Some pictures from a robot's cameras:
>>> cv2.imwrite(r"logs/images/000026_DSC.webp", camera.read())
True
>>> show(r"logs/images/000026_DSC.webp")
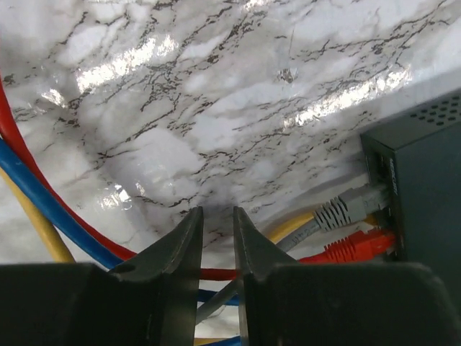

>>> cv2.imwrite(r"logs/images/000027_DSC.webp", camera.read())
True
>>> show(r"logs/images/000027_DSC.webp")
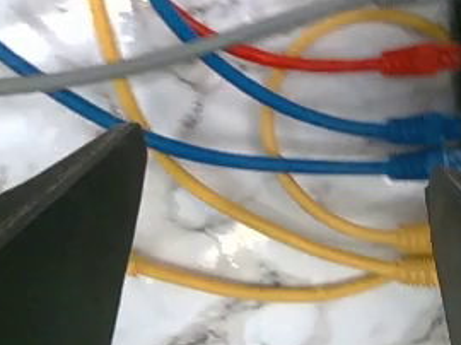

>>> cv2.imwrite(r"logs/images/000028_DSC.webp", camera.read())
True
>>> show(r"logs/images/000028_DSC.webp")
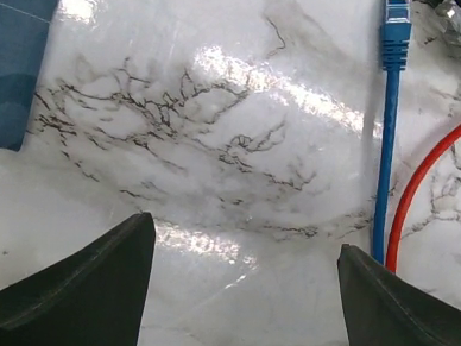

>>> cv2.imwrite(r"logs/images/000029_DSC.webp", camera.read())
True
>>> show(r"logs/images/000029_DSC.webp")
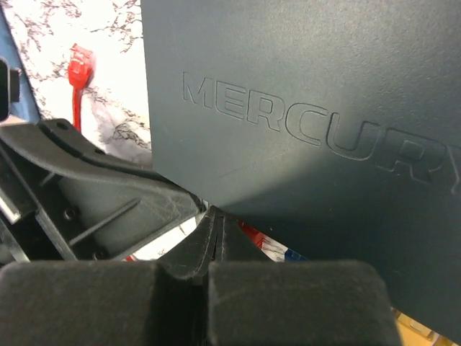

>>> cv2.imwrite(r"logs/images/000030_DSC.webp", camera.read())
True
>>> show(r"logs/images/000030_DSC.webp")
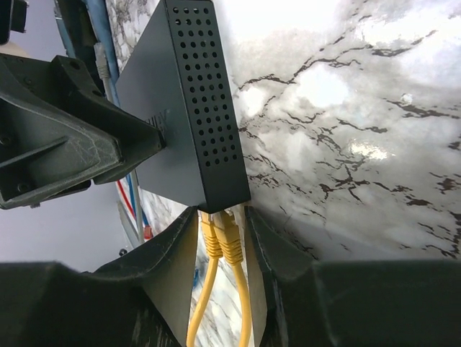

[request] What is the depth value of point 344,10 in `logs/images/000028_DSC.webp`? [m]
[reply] 0.220 m
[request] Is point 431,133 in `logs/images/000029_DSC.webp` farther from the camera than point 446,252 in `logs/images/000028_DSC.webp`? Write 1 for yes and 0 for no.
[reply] 0
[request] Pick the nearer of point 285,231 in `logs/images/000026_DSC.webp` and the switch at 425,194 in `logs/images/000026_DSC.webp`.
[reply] the switch at 425,194 in `logs/images/000026_DSC.webp`
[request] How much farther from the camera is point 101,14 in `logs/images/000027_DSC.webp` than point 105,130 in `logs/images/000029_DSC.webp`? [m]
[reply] 0.046 m
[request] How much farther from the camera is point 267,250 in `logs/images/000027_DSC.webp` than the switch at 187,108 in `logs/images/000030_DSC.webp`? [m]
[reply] 0.167 m
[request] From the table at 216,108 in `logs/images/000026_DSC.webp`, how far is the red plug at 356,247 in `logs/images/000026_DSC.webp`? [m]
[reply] 0.097 m
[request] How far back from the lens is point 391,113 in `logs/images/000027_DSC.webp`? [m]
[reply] 0.282 m
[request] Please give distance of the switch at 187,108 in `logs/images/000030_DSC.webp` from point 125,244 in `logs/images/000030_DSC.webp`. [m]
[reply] 0.792 m
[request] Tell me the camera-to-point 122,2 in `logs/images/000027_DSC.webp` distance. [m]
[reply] 0.273 m
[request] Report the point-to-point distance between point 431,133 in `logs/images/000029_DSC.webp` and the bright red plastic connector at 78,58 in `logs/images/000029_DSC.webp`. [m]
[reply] 0.229 m
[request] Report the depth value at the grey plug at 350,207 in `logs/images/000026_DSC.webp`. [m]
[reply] 0.132 m
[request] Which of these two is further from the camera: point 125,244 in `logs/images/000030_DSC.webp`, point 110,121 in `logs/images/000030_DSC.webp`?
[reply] point 125,244 in `logs/images/000030_DSC.webp`
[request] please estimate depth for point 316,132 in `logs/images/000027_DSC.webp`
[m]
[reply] 0.284 m
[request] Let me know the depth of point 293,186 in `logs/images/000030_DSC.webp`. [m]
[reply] 0.116 m
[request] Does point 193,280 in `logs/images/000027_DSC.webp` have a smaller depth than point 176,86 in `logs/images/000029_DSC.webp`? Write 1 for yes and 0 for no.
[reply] 0
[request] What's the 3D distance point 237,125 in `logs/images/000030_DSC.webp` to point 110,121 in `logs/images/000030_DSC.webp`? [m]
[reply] 0.093 m
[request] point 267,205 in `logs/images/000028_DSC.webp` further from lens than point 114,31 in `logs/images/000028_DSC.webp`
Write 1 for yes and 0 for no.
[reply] 1
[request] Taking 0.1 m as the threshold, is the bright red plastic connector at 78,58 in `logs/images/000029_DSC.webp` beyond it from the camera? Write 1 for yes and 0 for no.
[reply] 1
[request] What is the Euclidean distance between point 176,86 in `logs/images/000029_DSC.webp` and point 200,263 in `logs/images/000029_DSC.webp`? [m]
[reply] 0.075 m
